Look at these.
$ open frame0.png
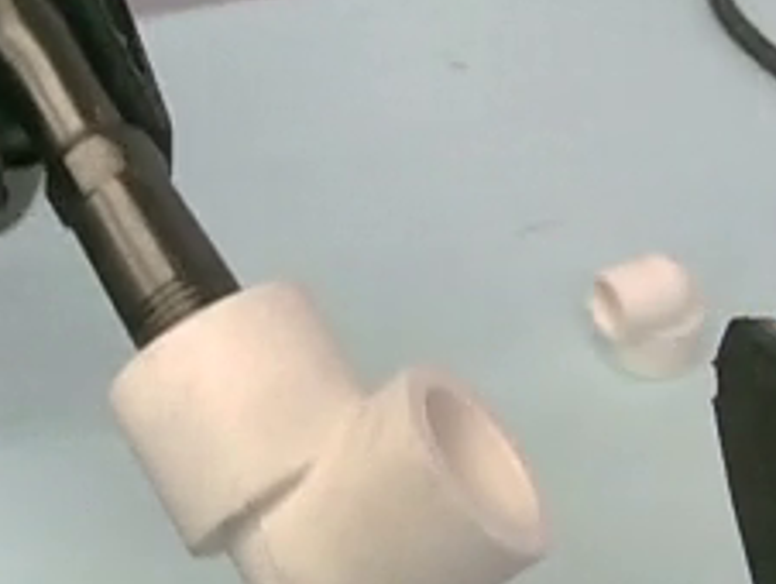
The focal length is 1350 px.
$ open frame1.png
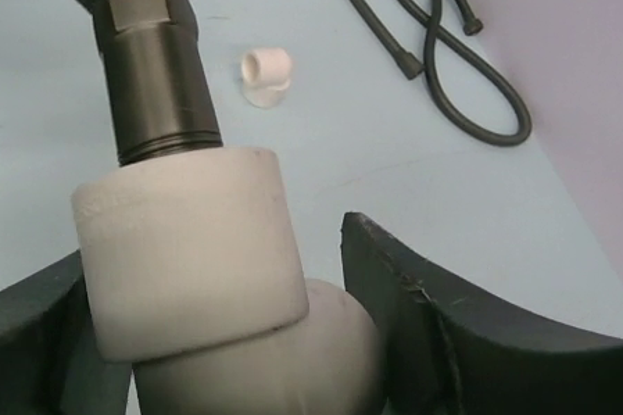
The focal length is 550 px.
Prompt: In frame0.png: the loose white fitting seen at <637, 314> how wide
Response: about 4.7 cm

